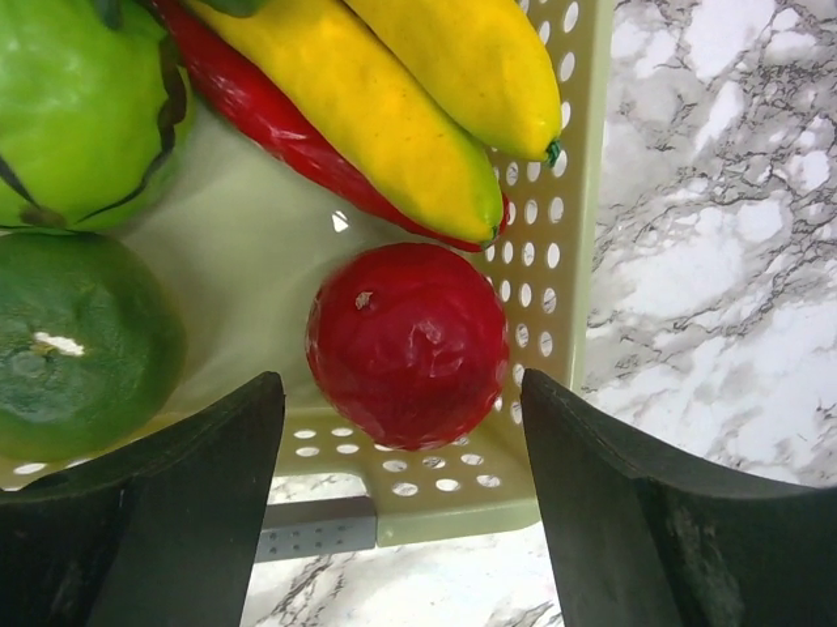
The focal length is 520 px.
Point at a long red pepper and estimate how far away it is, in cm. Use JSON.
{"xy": [262, 112], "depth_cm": 17.5}
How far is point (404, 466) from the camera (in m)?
0.18
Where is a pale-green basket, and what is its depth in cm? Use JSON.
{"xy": [565, 195], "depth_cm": 16.4}
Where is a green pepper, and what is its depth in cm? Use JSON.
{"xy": [79, 105], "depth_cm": 12.0}
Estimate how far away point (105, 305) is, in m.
0.15
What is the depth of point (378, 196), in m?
0.18
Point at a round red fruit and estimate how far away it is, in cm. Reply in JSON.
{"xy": [406, 340], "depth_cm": 15.4}
